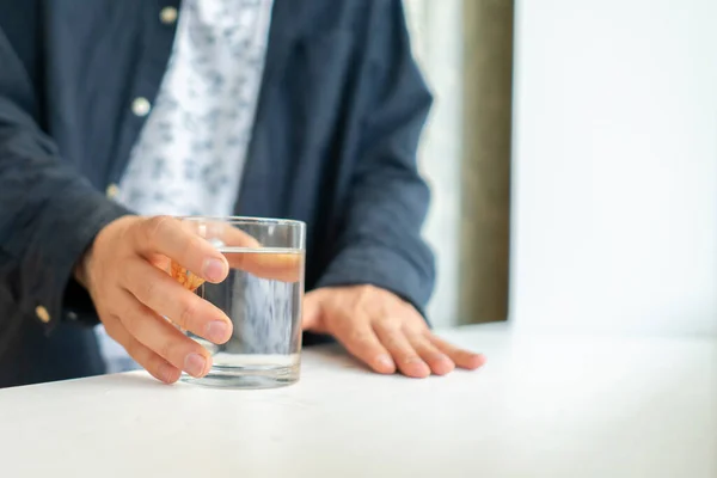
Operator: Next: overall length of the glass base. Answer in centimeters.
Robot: 6.7 centimetres
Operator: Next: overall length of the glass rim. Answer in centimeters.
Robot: 7.4 centimetres
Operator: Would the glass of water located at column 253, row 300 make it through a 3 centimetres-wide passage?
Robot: No
